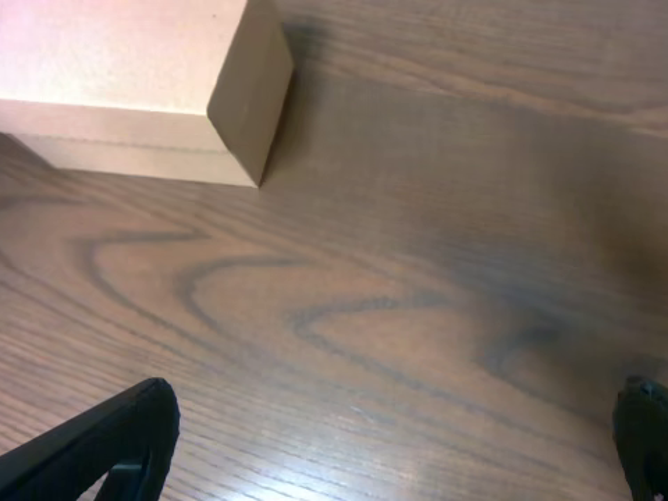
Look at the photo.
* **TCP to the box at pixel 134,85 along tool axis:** 0.23 m
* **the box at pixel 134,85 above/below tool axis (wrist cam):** 0.05 m up
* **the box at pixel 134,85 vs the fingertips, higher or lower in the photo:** higher
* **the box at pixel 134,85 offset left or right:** 0.17 m to the left
